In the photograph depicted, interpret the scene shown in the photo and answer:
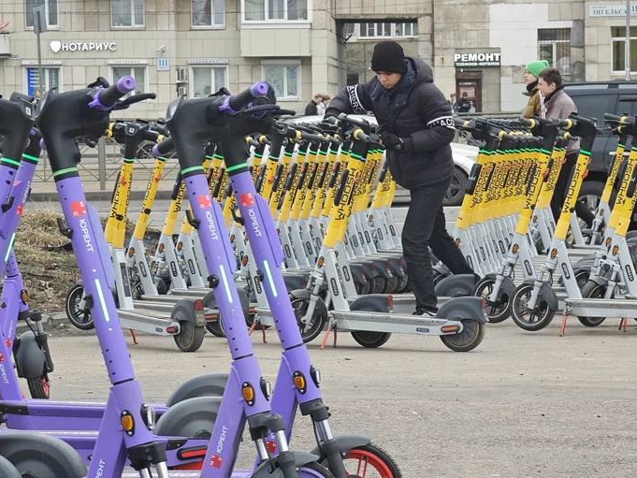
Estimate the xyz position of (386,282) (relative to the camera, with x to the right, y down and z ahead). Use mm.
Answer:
(601, 387, 13519)

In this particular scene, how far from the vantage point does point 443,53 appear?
5365 centimetres

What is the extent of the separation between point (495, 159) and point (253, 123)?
831 centimetres

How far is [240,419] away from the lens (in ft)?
17.0

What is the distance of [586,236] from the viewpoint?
16.4 meters

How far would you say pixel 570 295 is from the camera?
439 inches

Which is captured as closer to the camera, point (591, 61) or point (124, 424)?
point (124, 424)

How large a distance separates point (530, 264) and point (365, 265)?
2.00 meters

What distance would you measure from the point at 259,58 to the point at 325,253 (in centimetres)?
4478

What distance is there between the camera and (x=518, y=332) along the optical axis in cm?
1123

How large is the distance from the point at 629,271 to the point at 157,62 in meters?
44.0

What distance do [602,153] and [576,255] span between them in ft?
12.9

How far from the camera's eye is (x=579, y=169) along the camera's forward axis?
1132cm

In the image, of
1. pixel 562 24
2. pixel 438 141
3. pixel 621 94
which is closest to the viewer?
pixel 438 141

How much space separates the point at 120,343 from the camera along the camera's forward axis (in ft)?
16.0

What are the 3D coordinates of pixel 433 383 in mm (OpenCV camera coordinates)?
(647, 815, 8636)

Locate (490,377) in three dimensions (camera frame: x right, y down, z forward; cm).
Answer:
(100, 80, 889)

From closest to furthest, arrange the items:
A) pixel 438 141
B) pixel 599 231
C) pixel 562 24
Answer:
pixel 438 141 < pixel 599 231 < pixel 562 24

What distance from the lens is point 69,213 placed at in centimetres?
491

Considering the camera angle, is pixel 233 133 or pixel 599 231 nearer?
pixel 233 133

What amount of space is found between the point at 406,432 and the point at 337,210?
3559 millimetres

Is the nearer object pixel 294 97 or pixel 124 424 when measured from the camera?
pixel 124 424

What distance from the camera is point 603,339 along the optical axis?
1075 centimetres
